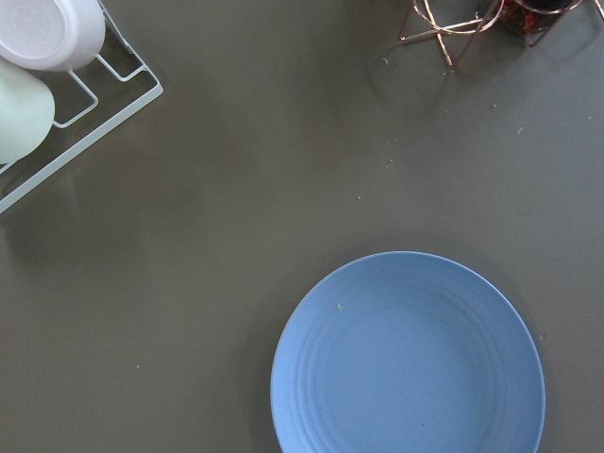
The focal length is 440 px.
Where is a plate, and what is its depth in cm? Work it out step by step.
Pixel: (403, 354)
Endpoints: (276, 352), (536, 352)
Size in pixels = 536 - 276 = 260 px
Actual size ≈ 22.0 cm
Distance from the camera = focal length * actual size / size in pixels = 440 * 22.0 / 260 = 37.2 cm
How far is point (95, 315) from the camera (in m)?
0.390
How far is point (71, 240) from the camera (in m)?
0.403
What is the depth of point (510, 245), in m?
0.412
